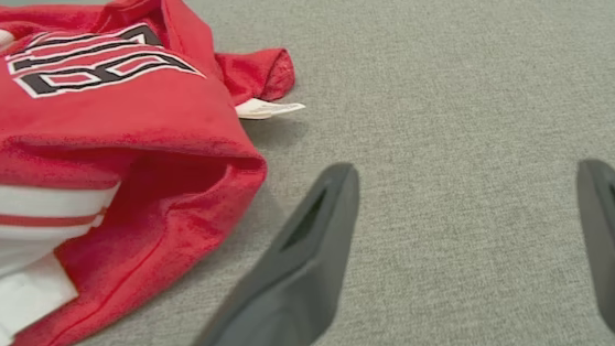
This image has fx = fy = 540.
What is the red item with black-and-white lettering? A crumpled garment
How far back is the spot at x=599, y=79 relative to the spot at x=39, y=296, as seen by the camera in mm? 65 mm
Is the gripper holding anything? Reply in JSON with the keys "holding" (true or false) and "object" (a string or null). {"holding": false, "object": null}
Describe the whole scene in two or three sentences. A crumpled red garment with white stripes and black-and-white lettering lies on the left side of a grey, fabric-like surface. Two dark gripper fingers reach in from the bottom and right edges, with bare grey surface between them.
